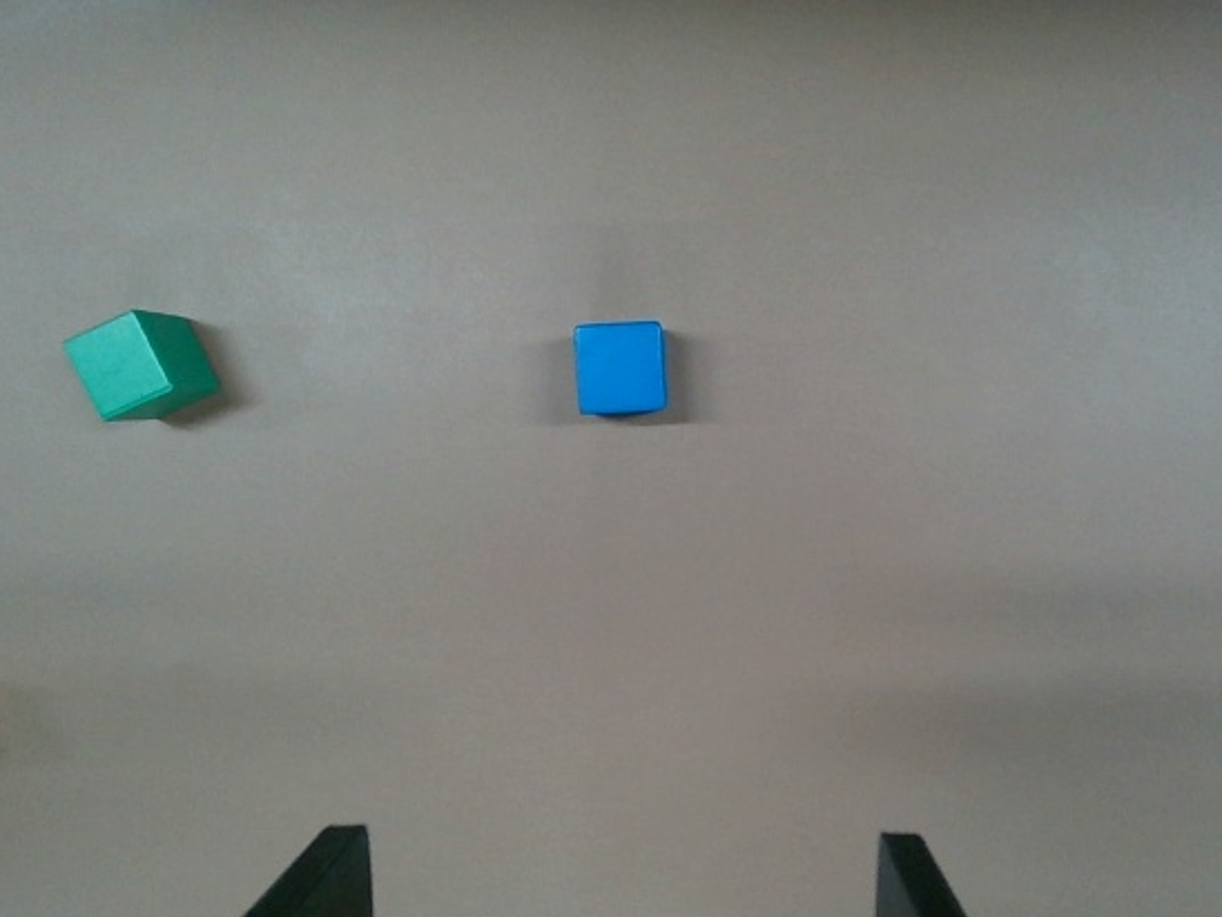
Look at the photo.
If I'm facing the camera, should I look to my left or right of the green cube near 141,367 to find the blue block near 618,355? Left.
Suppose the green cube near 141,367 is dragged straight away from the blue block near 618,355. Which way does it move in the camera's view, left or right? Left.
